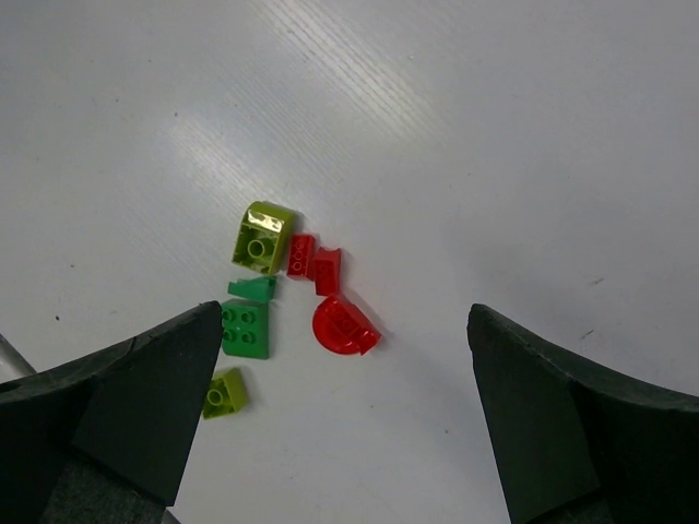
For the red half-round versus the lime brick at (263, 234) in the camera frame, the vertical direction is down.
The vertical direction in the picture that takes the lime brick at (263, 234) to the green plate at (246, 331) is down.
